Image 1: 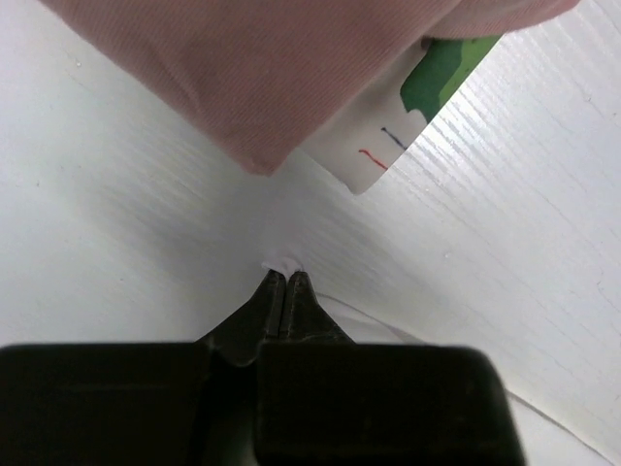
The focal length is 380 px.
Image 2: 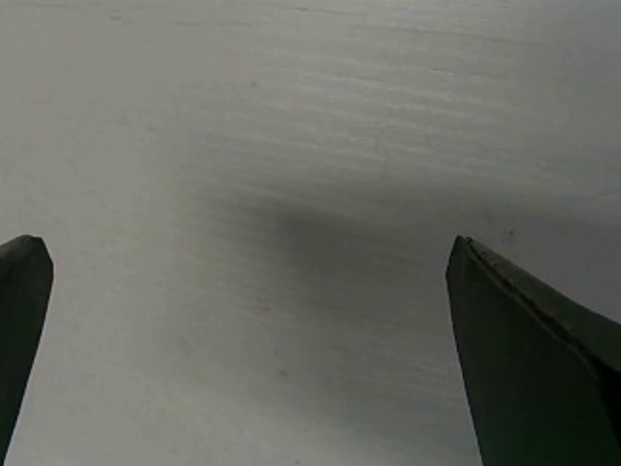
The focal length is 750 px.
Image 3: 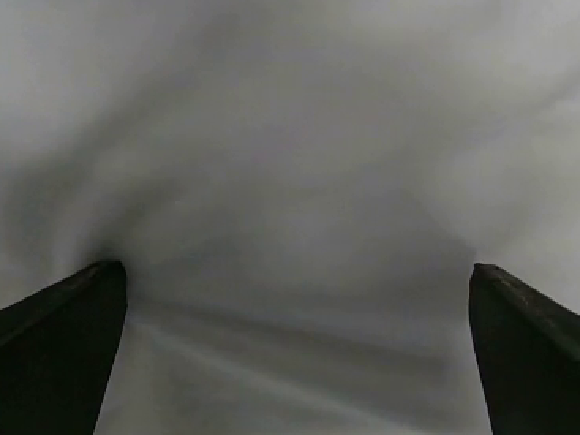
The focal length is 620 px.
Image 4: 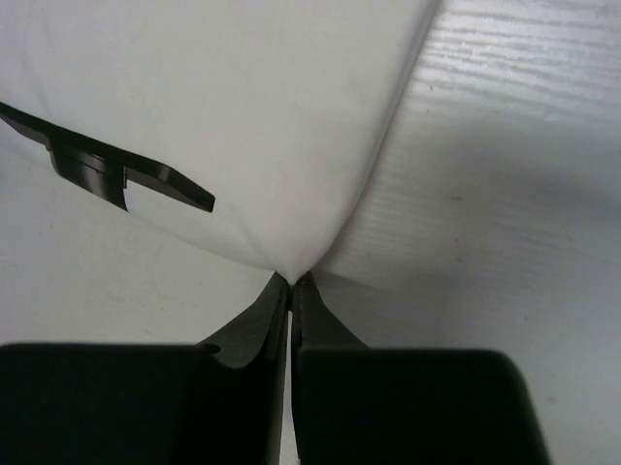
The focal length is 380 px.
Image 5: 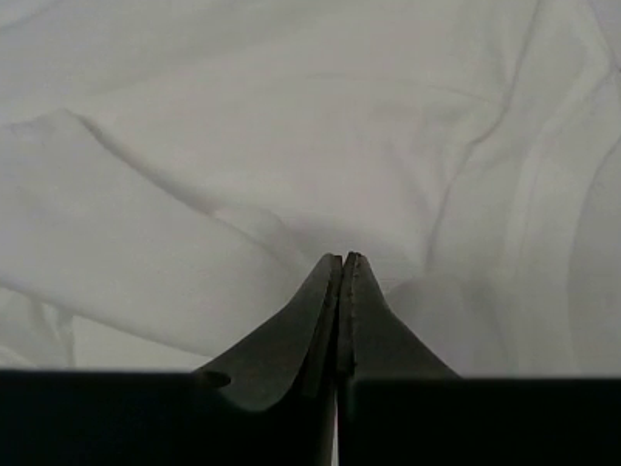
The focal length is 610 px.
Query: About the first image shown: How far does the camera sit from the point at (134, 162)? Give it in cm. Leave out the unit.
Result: 13.2
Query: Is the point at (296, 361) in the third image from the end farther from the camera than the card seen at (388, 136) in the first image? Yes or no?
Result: yes
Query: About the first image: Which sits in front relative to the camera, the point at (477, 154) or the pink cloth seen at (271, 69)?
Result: pink cloth seen at (271, 69)
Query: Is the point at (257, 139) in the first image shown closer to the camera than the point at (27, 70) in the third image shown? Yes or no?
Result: yes
